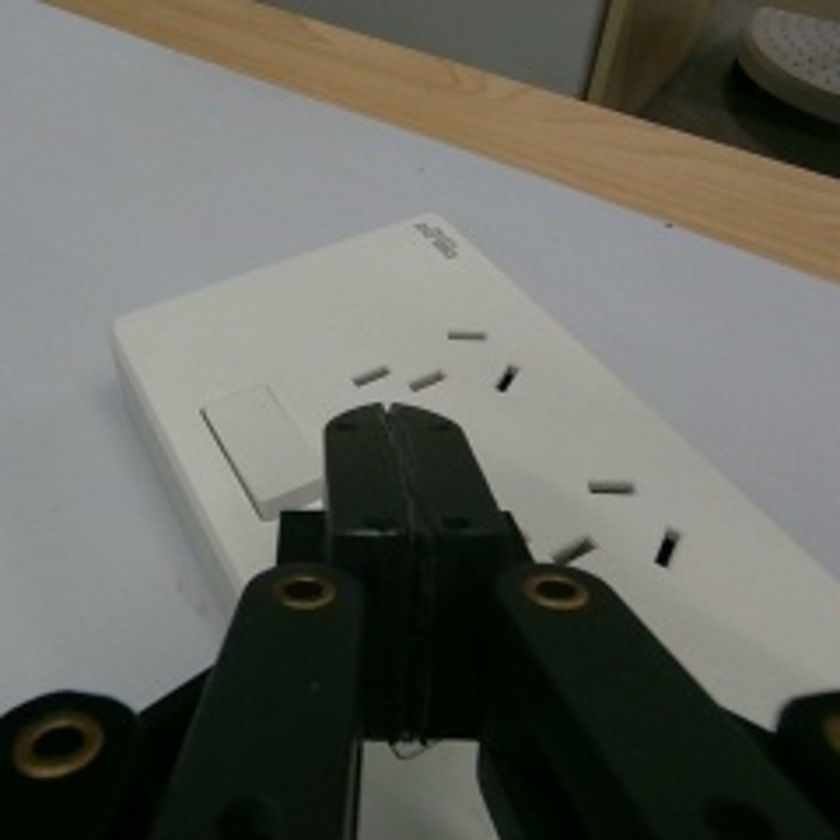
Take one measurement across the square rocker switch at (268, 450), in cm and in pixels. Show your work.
Real span ≈ 1.4 cm
Opposite edges: (232, 471), (299, 433)
Span in the image = √((299 - 232)² + (471 - 433)²) = 77 px
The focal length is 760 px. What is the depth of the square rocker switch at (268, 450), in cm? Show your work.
Depth = focal length × real span / span in the image = 760 × 1.4 / 77 = 13.8 cm
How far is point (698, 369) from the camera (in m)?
0.185
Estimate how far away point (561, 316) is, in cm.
19.8
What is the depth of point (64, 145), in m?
0.260
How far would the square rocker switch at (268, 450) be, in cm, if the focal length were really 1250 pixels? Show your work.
Depth = focal length × real span / span in the image = 1250 × 1.4 / 77 = 22.7 cm
